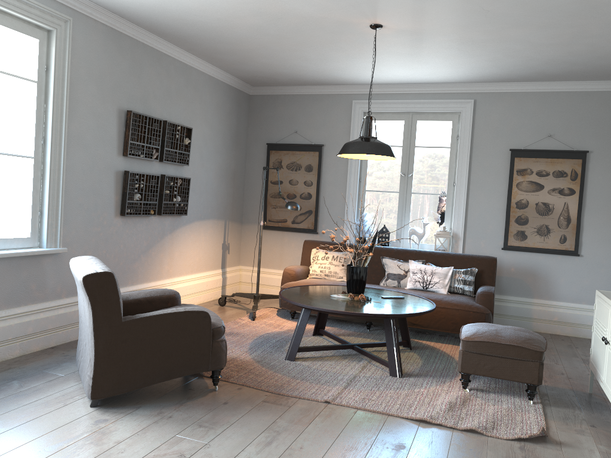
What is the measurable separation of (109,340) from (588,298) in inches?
195

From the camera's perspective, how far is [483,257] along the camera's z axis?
18.1 ft

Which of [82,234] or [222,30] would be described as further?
[222,30]

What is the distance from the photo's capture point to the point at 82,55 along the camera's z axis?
4.27 metres

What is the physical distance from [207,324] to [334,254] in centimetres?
277

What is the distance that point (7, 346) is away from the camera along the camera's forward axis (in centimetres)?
376

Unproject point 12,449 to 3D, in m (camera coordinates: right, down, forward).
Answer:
(-1.38, 1.06, 2.49)

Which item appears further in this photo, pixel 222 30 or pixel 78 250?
pixel 222 30

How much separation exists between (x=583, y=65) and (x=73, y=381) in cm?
514

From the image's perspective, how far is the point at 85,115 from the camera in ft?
14.2

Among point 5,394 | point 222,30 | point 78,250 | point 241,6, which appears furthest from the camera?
point 222,30

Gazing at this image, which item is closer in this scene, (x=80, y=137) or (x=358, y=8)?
(x=358, y=8)

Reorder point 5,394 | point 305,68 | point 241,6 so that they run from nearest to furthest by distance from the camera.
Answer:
1. point 5,394
2. point 241,6
3. point 305,68

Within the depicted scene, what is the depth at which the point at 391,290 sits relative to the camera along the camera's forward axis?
4949mm

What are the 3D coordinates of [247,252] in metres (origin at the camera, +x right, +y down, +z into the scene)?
(-0.78, 0.36, 7.12)

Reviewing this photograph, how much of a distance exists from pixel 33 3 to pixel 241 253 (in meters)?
4.05

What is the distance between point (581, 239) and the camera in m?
5.72

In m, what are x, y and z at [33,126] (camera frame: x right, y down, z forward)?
(-2.10, -0.76, 4.07)

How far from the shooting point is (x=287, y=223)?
687cm

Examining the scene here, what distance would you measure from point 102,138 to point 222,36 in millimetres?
1433

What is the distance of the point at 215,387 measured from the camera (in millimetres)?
3438

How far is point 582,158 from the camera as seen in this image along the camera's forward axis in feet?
18.6

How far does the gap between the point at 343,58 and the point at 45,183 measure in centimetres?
303
